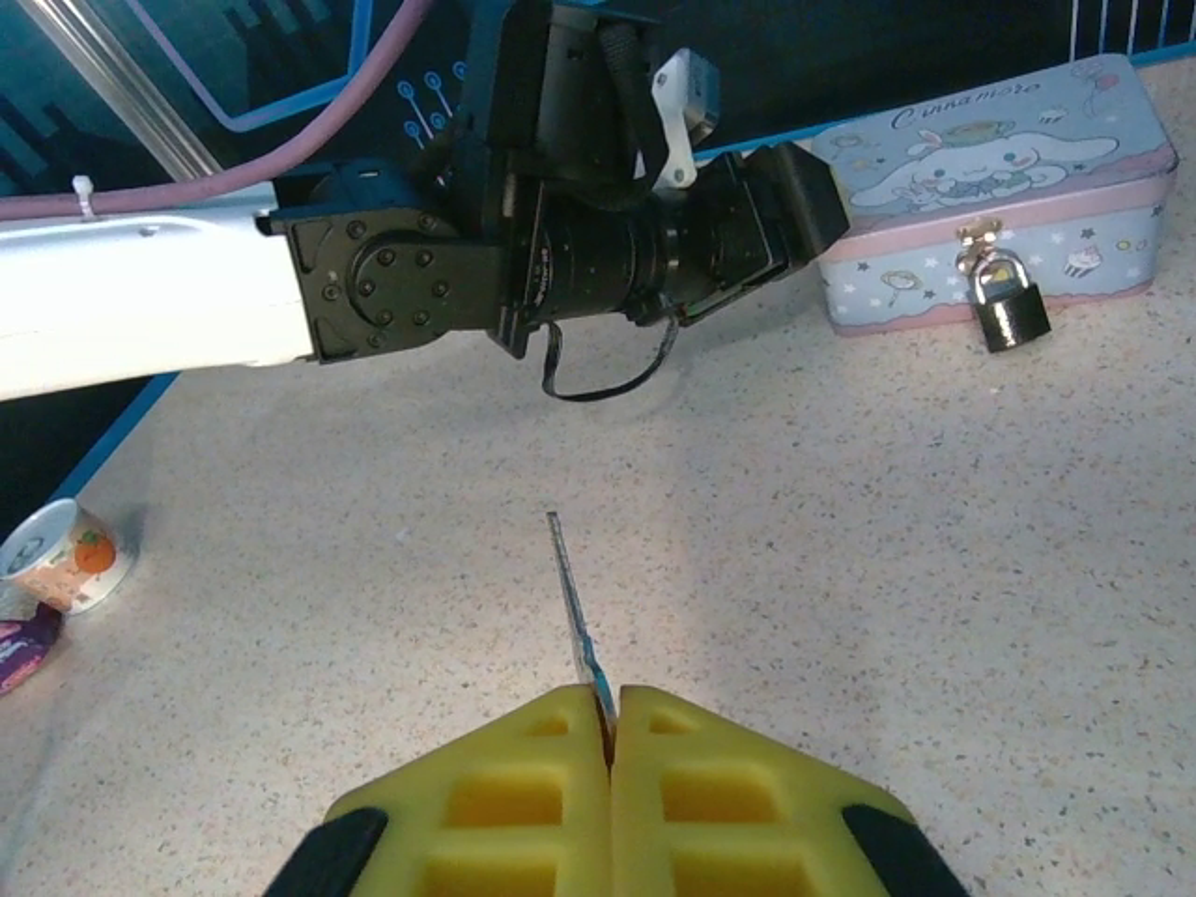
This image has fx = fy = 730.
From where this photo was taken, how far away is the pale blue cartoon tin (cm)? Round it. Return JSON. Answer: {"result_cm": 38}
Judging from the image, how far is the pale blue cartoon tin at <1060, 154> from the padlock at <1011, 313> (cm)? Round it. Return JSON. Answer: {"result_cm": 8}
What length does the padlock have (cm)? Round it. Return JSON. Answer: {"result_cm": 5}
